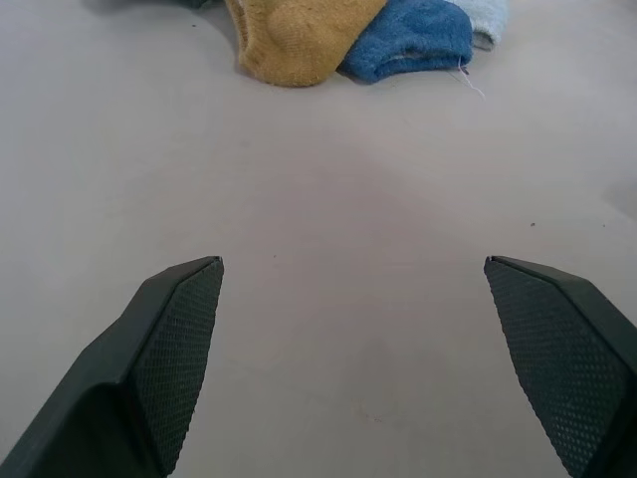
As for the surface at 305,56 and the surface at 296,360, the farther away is the surface at 305,56.
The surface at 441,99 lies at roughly 8.4 inches from the camera.
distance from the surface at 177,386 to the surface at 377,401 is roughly 2.7 inches
